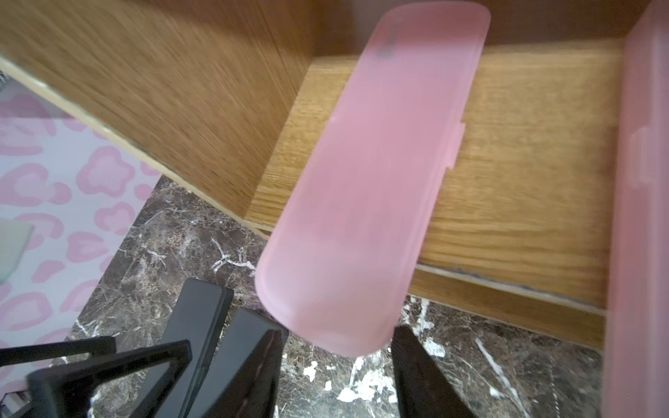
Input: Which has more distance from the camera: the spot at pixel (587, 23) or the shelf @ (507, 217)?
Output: the spot at pixel (587, 23)
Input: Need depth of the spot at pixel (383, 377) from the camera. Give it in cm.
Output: The camera is 24.8 cm from the spot at pixel (383, 377).
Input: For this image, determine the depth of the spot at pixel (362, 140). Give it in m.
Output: Maybe 0.137 m.
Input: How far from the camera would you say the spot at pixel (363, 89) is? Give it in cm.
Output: The camera is 15.2 cm from the spot at pixel (363, 89).
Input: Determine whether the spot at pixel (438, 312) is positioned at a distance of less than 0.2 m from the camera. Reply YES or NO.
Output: NO.
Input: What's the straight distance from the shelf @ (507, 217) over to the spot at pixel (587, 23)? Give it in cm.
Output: I'd say 13.6 cm.
